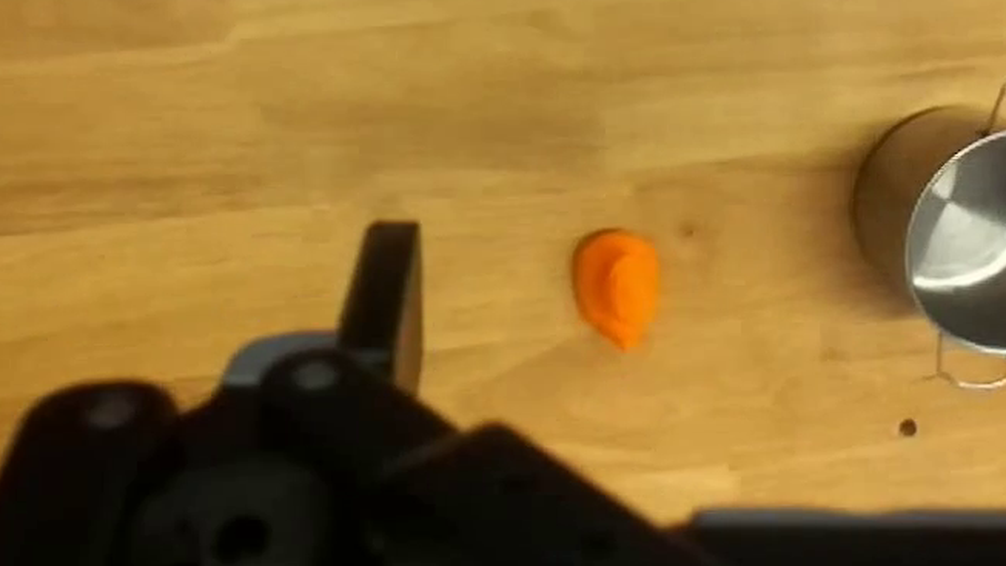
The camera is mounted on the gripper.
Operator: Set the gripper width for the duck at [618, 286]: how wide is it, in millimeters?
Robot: 39 millimeters
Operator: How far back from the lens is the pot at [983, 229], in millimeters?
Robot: 522 millimeters
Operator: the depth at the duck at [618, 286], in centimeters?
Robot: 50.4 centimeters
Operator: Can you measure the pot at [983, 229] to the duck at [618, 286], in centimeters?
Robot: 17.3 centimeters
